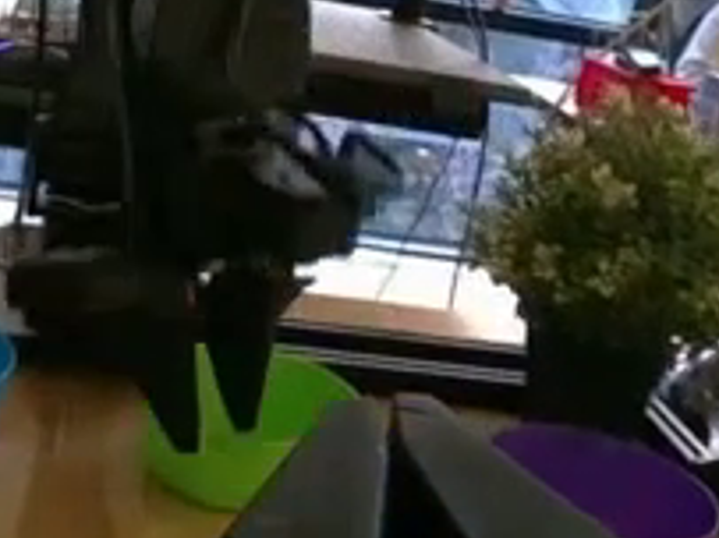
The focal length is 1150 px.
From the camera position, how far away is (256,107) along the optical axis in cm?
43.2

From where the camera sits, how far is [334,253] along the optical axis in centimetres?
49.0

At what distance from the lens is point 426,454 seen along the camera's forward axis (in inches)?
3.58

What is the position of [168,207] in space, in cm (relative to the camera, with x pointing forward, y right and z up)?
(46.4, -7.9, 2.5)

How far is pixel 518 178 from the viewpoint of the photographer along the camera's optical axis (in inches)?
26.05

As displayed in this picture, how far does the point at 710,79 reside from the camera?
2.481 meters

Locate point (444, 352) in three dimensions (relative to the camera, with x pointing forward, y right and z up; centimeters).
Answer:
(79.9, 5.8, -5.7)

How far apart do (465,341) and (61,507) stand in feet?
1.210

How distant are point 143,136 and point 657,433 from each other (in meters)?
0.426

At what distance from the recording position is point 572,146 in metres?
0.644

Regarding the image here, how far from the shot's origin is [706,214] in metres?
0.619

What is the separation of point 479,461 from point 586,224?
0.539 metres

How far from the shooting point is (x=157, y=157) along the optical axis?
45.5 cm

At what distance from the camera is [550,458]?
62.0 centimetres

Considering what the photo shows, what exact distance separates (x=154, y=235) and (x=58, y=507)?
15.5 centimetres

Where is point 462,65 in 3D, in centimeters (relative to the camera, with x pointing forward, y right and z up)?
(130.4, 11.5, 23.1)

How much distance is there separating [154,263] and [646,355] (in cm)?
31.2
